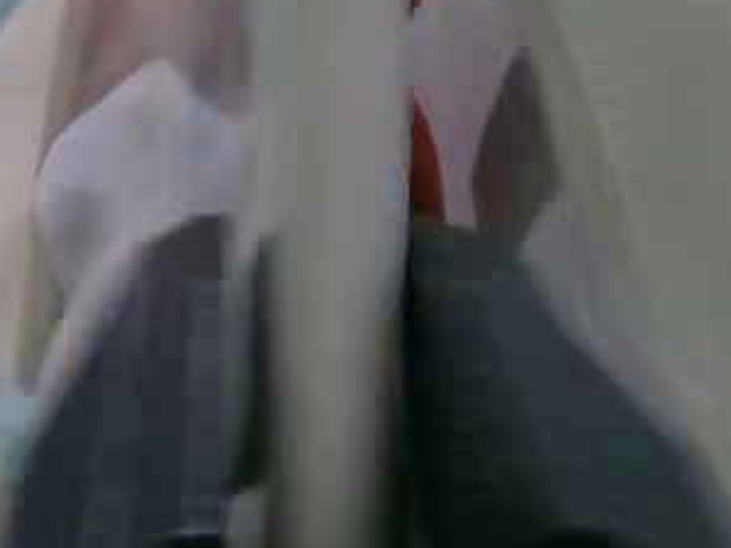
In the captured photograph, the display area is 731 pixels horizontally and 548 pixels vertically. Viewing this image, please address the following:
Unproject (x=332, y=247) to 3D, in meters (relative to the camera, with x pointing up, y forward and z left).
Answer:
(0.002, 0.076, 0.003)

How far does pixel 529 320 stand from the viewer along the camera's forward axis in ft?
0.23

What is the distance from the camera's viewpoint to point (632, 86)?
0.297 feet

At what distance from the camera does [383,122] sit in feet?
0.26

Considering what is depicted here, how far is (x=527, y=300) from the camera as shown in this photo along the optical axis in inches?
2.85

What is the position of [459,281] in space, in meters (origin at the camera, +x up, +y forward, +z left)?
(0.000, 0.073, -0.007)

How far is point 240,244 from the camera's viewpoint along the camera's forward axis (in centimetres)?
7.6

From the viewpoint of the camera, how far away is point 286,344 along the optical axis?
0.238 feet

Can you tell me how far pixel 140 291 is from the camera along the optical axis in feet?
0.23

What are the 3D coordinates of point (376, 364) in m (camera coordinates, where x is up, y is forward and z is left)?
(-0.007, 0.074, -0.001)

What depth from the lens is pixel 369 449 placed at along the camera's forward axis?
0.239 feet

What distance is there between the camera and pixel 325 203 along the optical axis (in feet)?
0.25
